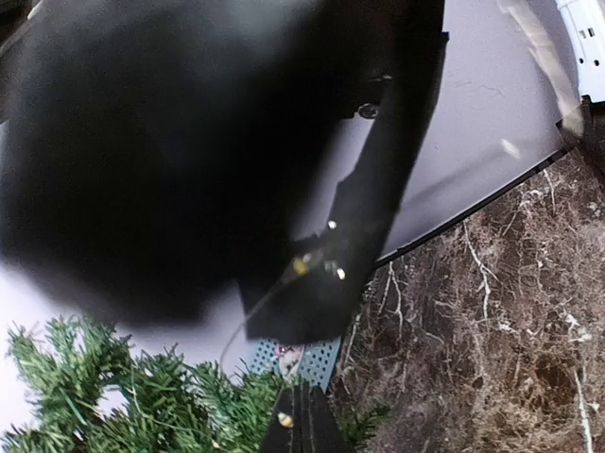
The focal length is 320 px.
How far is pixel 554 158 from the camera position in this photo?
0.400 m

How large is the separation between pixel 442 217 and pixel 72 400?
65.8 cm

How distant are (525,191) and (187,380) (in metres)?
0.516

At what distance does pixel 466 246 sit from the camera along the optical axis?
0.474 m

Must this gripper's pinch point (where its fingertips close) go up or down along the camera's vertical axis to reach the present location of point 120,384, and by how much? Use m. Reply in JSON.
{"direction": "down", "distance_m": 0.044}

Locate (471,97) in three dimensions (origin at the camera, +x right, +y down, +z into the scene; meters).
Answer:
(0.284, -0.210, 0.440)

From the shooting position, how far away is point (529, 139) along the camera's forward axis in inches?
17.72

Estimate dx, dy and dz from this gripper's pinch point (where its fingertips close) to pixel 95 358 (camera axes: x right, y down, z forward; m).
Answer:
(-0.117, 0.021, 0.059)

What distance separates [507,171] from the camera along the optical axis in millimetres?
507

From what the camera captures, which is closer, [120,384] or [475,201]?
[120,384]

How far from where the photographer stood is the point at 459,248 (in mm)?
485

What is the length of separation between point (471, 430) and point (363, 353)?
0.261m

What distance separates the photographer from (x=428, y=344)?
42.7 centimetres

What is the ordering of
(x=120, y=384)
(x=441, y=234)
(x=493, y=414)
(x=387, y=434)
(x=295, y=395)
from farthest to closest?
(x=441, y=234), (x=387, y=434), (x=493, y=414), (x=120, y=384), (x=295, y=395)

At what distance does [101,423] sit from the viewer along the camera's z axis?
0.150m

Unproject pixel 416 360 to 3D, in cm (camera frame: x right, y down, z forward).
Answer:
(17.9, 19.4, 42.7)

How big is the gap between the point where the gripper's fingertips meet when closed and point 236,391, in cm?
15.7

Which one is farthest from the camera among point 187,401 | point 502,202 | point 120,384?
point 502,202

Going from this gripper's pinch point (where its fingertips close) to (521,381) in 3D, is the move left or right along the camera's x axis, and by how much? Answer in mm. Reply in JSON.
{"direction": "right", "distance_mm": 250}

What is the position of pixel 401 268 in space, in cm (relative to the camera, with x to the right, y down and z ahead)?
(20.2, 7.7, 58.9)

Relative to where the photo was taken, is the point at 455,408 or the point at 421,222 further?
the point at 421,222

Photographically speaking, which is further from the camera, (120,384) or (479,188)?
(479,188)

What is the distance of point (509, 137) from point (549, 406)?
430mm

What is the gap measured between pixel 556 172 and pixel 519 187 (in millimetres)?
70

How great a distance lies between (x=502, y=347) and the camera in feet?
1.054

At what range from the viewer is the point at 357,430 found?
18.1 centimetres

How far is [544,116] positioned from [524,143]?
6.5 centimetres
